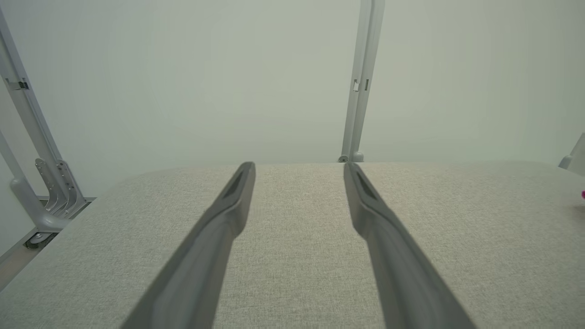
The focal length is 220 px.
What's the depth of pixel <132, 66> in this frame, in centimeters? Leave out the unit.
62.8

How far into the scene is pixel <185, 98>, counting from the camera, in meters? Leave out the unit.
0.681

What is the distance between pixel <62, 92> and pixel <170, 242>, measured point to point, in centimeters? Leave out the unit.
71.4

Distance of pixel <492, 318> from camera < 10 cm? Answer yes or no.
No

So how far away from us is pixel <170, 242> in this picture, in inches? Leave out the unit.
11.2

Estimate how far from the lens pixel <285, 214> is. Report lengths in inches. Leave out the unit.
13.1

